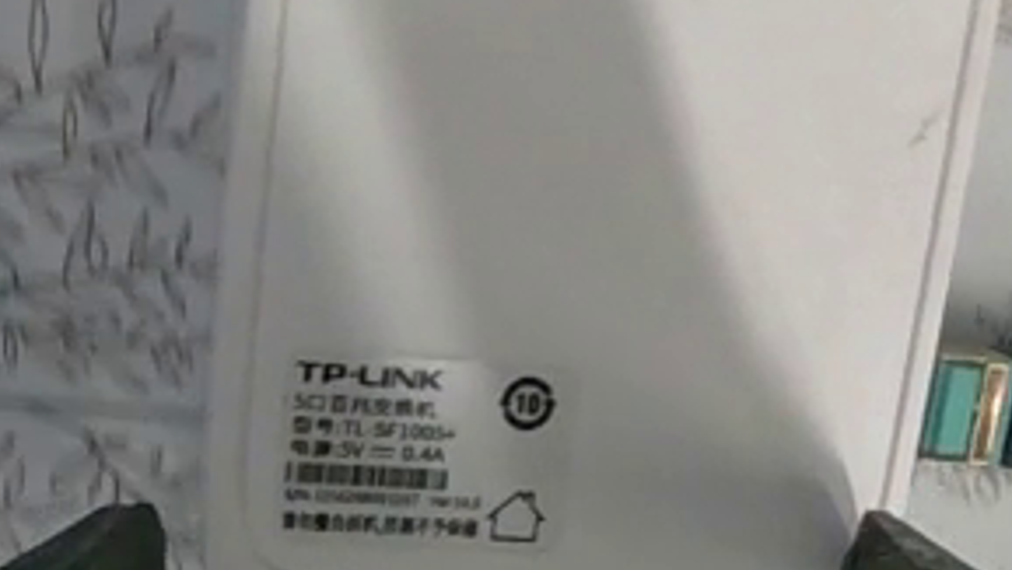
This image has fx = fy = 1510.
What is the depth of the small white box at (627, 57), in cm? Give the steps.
True size ~ 7.1 cm
Endpoints: (249, 20), (978, 92)
Apparent size = sqrt((978 - 249)**2 + (92 - 20)**2) = 733 px
Depth = focal length * true size / apparent size = 1510 * 7.1 / 733 = 14.6 cm
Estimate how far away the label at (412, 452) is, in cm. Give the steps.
True size ~ 2.8 cm
Endpoints: (278, 443), (564, 463)
Apparent size = sqrt((564 - 278)**2 + (463 - 443)**2) = 287 px
Depth = focal length * true size / apparent size = 1510 * 2.8 / 287 = 14.7 cm
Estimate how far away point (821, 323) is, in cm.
15.0
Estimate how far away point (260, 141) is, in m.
0.142
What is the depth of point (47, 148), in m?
0.149
